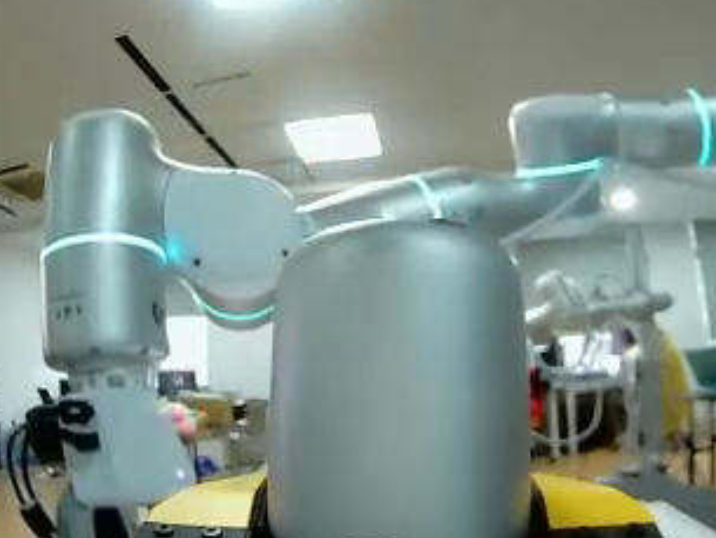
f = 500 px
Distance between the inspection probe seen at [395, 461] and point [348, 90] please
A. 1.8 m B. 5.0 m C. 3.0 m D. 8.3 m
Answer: C.
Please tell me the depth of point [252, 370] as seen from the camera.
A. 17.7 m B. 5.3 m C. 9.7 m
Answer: B.
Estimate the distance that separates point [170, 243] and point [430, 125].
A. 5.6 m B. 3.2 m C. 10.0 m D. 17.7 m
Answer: B.
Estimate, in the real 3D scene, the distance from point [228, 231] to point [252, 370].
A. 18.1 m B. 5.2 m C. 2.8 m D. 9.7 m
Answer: B.
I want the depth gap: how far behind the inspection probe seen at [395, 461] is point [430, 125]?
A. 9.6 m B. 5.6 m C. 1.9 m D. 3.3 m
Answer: D.
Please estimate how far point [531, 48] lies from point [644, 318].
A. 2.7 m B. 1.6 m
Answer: B.
